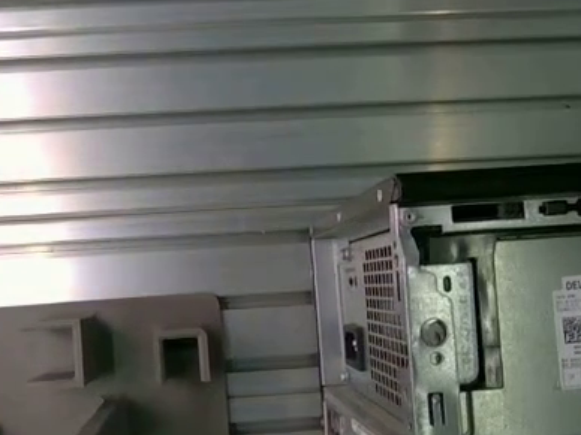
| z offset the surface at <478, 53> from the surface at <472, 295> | 200mm |
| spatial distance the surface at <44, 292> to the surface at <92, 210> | 60mm |
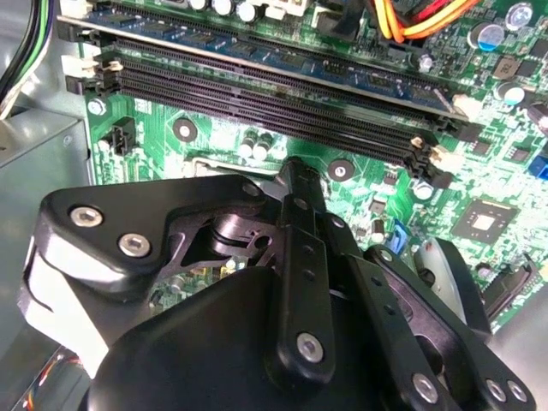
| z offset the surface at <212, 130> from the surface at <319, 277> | 75mm |
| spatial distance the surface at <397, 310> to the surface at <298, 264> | 28mm |
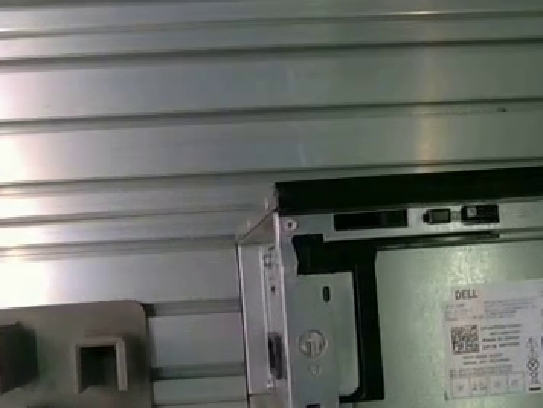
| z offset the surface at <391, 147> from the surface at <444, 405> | 180mm |
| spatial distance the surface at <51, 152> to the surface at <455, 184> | 253mm |
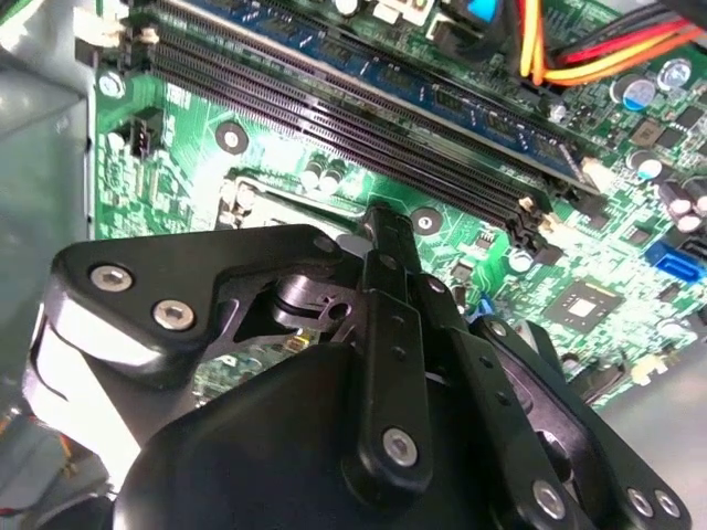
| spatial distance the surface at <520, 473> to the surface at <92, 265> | 78mm |
